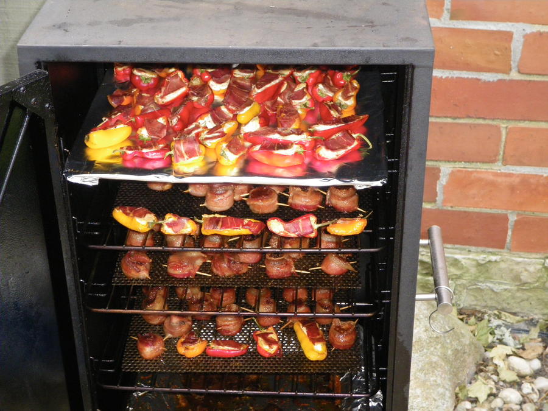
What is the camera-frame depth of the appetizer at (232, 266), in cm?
130.5
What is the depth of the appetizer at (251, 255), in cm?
135.5
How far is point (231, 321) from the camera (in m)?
1.391
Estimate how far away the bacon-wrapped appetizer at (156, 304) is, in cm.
148.0
